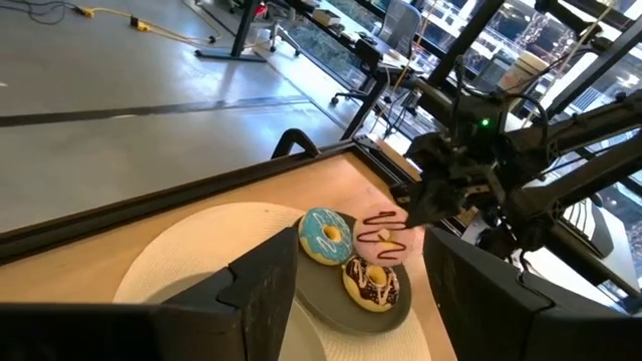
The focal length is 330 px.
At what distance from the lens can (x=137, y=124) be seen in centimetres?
178.4

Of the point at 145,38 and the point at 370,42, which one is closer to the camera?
the point at 370,42

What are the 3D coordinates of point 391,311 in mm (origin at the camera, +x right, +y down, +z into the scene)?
(88, 166, 420)

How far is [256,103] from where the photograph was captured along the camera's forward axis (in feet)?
8.556

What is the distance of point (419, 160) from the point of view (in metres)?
0.475

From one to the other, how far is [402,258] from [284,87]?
2.902 metres

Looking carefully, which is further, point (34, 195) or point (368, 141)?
point (34, 195)

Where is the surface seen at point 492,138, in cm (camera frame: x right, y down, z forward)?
(24.3, -6.5, 46.7)

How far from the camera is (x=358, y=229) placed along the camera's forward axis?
0.457 meters

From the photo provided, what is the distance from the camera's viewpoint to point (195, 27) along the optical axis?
315.4 centimetres

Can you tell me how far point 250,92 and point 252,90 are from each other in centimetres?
4.5

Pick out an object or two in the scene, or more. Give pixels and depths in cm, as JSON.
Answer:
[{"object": "chocolate-iced donut", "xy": [371, 283], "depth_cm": 42.5}, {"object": "blue donut", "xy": [325, 238], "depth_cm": 43.7}]

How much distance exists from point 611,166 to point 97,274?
28.09 inches

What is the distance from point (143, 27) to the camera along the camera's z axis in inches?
103.91

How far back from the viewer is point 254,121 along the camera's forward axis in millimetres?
2399

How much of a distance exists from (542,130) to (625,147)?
5.11 inches

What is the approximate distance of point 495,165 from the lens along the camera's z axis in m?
0.507

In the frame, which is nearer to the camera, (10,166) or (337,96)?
(10,166)
